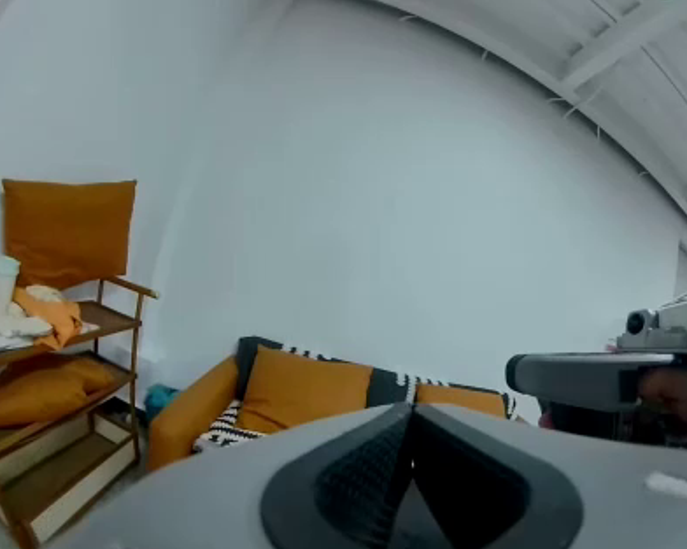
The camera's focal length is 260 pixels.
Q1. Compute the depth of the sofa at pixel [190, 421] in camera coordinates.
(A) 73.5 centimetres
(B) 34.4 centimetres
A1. (A)

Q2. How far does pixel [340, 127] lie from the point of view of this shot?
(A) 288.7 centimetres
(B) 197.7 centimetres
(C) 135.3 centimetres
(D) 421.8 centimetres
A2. (C)

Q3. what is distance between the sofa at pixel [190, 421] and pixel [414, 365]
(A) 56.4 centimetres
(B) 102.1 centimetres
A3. (B)

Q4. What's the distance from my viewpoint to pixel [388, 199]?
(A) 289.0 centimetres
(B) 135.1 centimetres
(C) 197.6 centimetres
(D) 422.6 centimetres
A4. (B)

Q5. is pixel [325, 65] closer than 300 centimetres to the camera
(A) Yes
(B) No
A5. (A)

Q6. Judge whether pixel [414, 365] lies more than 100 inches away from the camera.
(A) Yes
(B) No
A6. (B)

